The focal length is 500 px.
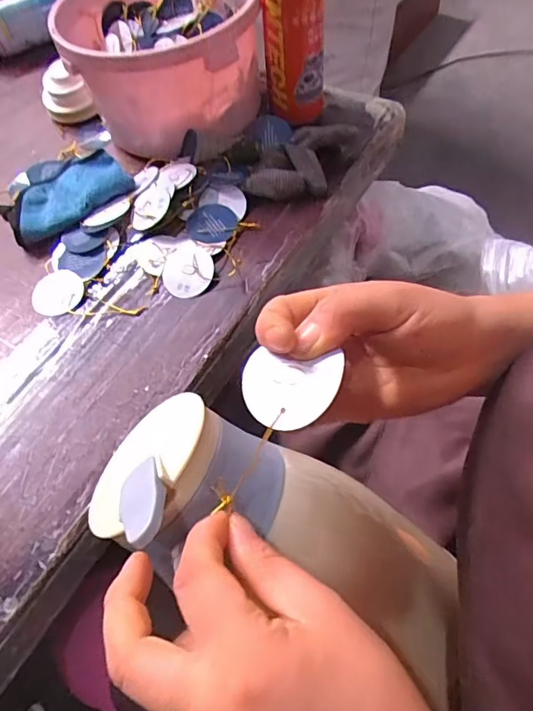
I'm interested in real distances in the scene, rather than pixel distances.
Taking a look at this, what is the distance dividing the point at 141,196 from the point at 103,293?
115 millimetres

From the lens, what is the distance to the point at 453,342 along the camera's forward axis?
0.790 ft

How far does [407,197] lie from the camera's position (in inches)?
25.55

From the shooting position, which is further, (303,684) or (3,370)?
(3,370)

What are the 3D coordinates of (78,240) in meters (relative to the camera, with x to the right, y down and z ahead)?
(-0.195, -0.120, 0.519)

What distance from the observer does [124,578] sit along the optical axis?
0.21m

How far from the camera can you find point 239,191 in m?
0.53

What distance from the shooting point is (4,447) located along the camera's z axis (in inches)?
16.53

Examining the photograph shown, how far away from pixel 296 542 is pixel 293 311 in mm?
123

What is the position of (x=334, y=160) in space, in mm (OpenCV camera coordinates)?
(76, -215, 543)

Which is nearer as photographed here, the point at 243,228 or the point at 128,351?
the point at 128,351

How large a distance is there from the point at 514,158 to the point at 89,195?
4.544ft

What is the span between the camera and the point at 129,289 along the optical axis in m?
0.49

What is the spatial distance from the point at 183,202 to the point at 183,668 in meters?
0.42

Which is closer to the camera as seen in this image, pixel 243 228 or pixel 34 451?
pixel 34 451

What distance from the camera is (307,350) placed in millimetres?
233

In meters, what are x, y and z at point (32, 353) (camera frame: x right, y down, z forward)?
(-0.214, -0.002, 0.464)

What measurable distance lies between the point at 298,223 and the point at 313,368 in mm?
319

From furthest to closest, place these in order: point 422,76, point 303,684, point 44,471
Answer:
1. point 422,76
2. point 44,471
3. point 303,684

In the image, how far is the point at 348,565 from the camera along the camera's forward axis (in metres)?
0.27

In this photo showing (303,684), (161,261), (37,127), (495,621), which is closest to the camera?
(303,684)

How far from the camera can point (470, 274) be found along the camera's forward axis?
2.174ft

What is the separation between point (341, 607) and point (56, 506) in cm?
26.5
